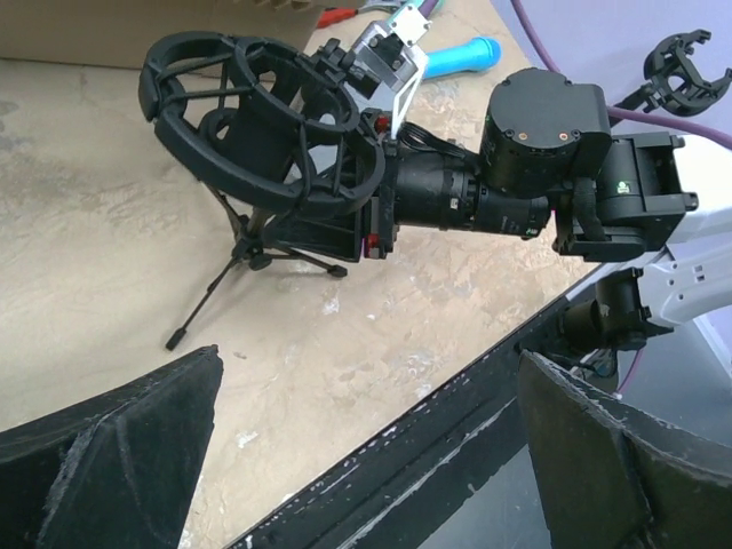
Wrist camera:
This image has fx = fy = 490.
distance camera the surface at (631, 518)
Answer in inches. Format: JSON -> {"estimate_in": 2.9}
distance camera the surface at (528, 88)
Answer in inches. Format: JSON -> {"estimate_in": 11.3}
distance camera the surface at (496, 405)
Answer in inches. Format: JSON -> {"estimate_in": 22.5}
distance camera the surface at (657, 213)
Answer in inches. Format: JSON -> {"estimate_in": 11.6}
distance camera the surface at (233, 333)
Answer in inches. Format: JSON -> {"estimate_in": 19.4}
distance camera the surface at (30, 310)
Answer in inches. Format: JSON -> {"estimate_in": 17.0}
